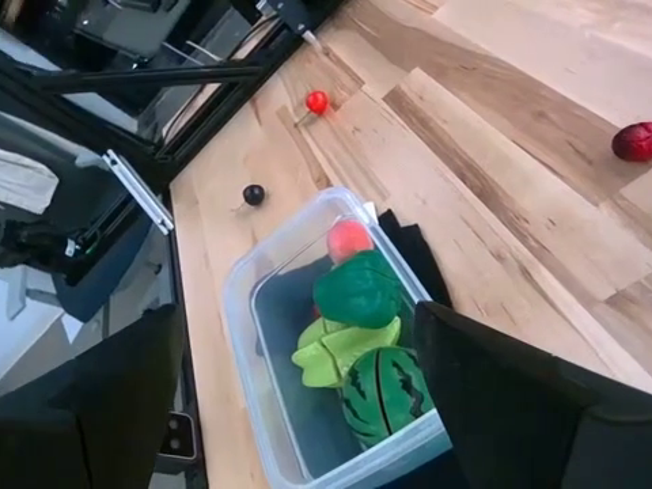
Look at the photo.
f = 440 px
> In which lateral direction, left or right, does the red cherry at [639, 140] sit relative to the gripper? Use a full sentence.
Aligning the TCP with the red cherry at [639, 140] requires a shift to the right.
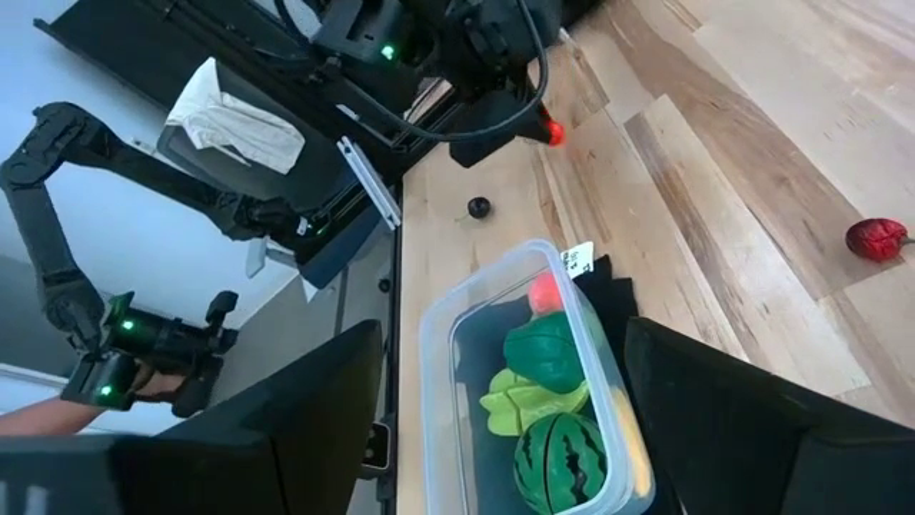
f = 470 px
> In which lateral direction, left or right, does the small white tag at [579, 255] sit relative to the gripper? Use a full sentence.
Aligning the TCP with the small white tag at [579, 255] requires a shift to the right.
